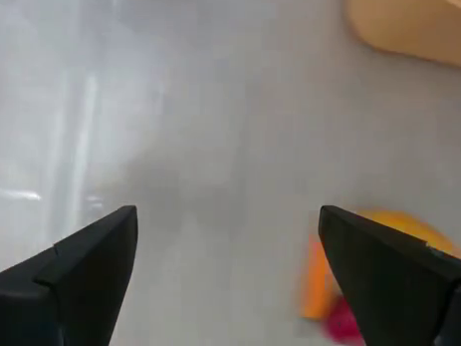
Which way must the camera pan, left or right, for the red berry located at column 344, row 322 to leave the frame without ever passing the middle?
Left
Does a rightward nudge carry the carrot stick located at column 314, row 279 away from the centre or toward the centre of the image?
Away from the centre
